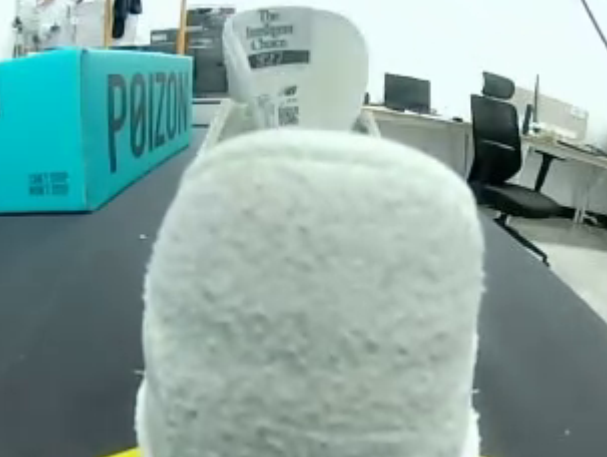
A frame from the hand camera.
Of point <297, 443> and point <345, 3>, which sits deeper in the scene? point <345, 3>
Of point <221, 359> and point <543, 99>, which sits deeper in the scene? point <543, 99>
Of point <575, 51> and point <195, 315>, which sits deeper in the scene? point <575, 51>
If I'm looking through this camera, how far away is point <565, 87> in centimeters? 312cm
